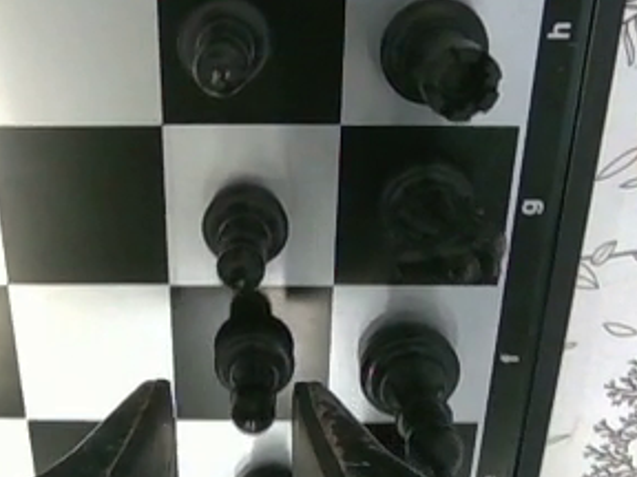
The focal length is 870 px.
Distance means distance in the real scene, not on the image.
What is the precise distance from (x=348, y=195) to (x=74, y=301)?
0.057 meters

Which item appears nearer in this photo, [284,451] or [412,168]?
[412,168]

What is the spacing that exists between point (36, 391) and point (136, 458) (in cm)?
7.7

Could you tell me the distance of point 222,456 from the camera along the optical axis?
0.182m

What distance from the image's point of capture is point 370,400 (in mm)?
172

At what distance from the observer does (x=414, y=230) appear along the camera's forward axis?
148 millimetres

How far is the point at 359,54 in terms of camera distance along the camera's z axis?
151mm

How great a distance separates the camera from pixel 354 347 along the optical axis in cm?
17.4

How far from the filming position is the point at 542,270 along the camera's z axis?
0.557ft

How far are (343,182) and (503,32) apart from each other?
0.037 metres

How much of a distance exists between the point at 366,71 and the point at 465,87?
0.094 ft

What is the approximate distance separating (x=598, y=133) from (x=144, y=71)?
8.1 cm

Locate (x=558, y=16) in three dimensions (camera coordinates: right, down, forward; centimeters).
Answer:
(4.0, -3.7, 15.1)

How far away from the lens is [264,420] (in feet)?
0.501

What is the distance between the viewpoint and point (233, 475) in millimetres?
184

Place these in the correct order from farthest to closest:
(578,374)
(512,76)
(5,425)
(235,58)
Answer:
1. (578,374)
2. (5,425)
3. (512,76)
4. (235,58)

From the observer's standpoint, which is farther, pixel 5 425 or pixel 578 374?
pixel 578 374

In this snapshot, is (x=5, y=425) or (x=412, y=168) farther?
(x=5, y=425)

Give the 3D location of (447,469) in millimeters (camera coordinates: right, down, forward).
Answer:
(22, 39, 146)

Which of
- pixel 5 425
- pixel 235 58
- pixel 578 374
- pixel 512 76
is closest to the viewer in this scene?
pixel 235 58

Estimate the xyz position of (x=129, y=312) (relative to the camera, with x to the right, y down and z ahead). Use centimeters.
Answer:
(-3.7, 1.5, 16.8)

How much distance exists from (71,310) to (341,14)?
0.076m

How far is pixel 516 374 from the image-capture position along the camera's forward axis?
178 mm
